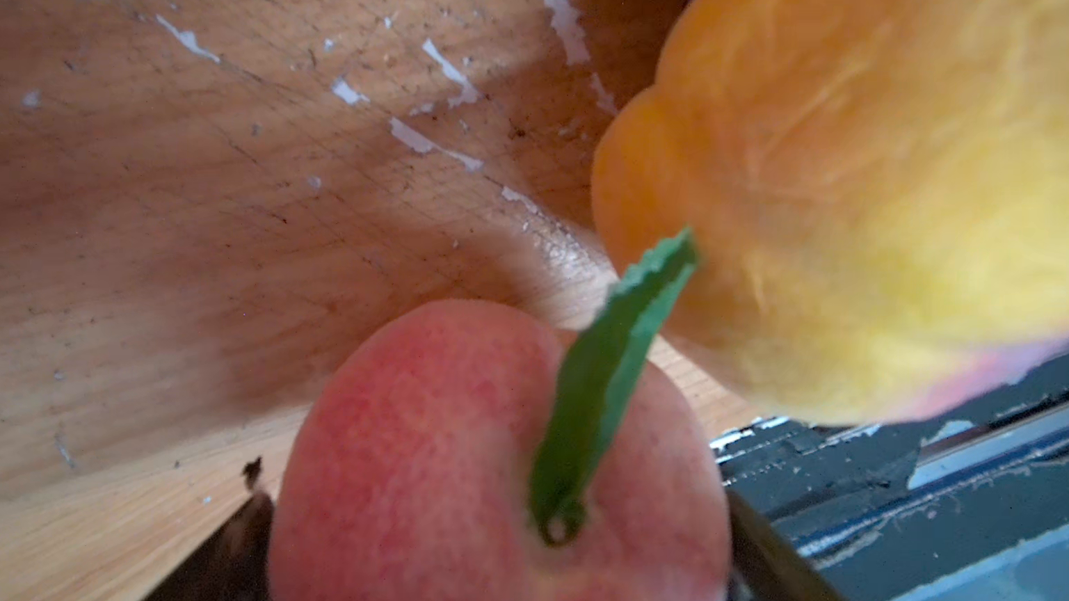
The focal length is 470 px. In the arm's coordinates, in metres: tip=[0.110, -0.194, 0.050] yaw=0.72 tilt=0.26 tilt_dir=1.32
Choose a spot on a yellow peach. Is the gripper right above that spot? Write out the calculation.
Yellow peach: pixel (881, 138)
Where the gripper would land: (443, 401)
Offset right in the image ~ 0.041 m
Offset up in the image ~ 0.072 m
Image right, in the arm's axes = (cos(yaw), sin(yaw)) = (cos(0.72), sin(0.72)) = (0.752, 0.659)
Image up, in the arm's axes = (-sin(yaw), cos(yaw)) = (-0.659, 0.752)
Move = offset right * image right + offset up * image up = 0.041 * (0.752, 0.659) + 0.072 * (-0.659, 0.752) = (-0.017, 0.081) m
Goal = tip + move = (0.110, -0.194) + (-0.017, 0.081) = (0.093, -0.113) m
Distance to move = sqrt((-0.017)**2 + 0.081**2) = 0.083 m
Lined up (within 0.02 m)? 0.083 >= 0.02, so no
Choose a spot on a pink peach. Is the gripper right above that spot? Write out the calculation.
Pink peach: pixel (448, 499)
Where the gripper would land: (443, 401)
Offset right in the image ~ -0.007 m
Offset up in the image ~ 0.028 m (as if seen from straight overhead; perspective puts the point's pixel below the landing spot)
Image right, in the arm's axes = (cos(yaw), sin(yaw)) = (cos(0.72), sin(0.72)) = (0.752, 0.659)
Image up, in the arm's axes = (-sin(yaw), cos(yaw)) = (-0.659, 0.752)
Move = offset right * image right + offset up * image up = -0.007 * (0.752, 0.659) + 0.028 * (-0.659, 0.752) = (-0.024, 0.016) m
Goal = tip + move = (0.110, -0.194) + (-0.024, 0.016) = (0.086, -0.178) m
Distance to move = sqrt((-0.024)**2 + 0.016**2) = 0.029 m
Lined up (within 0.02 m)? 0.029 >= 0.02, so no
